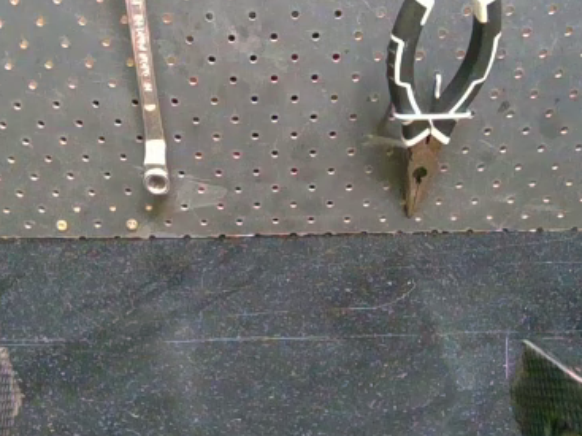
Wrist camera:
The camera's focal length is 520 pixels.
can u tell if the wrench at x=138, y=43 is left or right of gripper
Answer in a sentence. To reach the wrench at x=138, y=43, the hand has to go left.
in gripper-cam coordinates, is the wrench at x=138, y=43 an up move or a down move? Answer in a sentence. As shown by the wrist cam, the gripper reaches the wrench at x=138, y=43 in aim by moving up.
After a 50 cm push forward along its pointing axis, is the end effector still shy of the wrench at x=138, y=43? no
